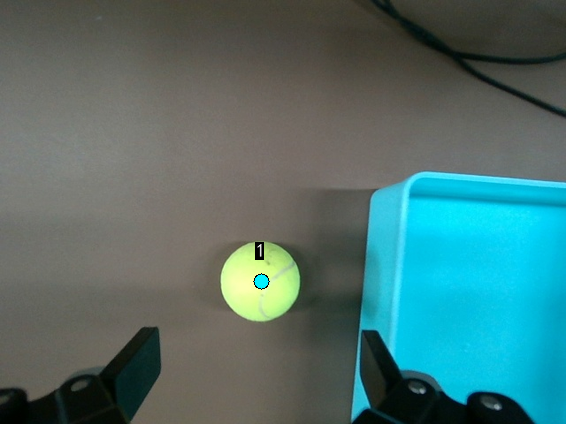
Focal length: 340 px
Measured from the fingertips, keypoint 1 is 9.8 centimetres away.
